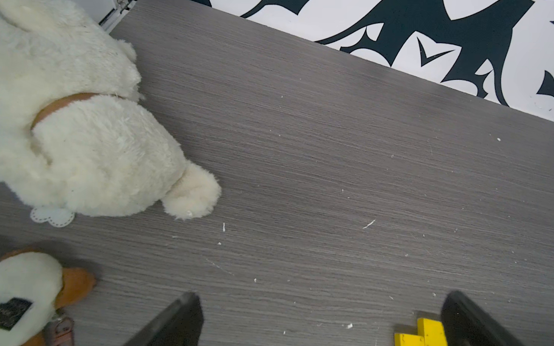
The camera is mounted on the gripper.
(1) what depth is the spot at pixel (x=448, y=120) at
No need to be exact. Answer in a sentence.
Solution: From the viewpoint of this photo, the spot at pixel (x=448, y=120) is 46 cm away.
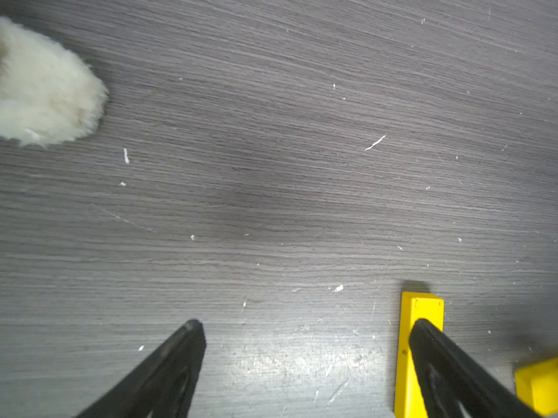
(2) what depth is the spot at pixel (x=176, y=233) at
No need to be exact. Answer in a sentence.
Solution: From the viewpoint of this photo, the spot at pixel (x=176, y=233) is 17 cm away.
